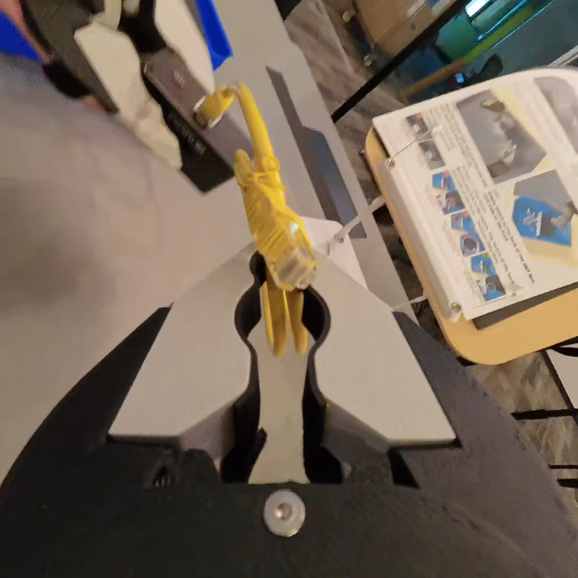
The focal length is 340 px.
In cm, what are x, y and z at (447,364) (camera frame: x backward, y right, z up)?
(-8.0, 3.7, -1.7)

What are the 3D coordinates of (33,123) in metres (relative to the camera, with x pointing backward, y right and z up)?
(-0.319, -0.245, 0.160)

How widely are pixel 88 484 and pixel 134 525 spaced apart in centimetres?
1.4

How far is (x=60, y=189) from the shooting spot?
0.314 m

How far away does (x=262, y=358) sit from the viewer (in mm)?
405

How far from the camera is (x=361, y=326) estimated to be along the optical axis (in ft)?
0.295

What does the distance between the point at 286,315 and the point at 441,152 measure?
0.417 metres

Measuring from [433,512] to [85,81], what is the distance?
0.235 metres

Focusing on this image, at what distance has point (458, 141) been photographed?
1.448 ft

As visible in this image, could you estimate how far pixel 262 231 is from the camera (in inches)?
4.40

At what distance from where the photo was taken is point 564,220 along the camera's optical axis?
0.422 meters

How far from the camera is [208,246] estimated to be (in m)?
0.410

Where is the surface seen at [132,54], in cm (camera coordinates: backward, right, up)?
(-19.3, -9.1, 13.8)

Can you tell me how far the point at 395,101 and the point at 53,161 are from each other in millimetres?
4253

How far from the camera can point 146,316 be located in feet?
1.075

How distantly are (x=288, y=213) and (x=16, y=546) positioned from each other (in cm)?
9.5

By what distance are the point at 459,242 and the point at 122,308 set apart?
38.3 centimetres

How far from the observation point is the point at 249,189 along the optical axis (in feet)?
0.396
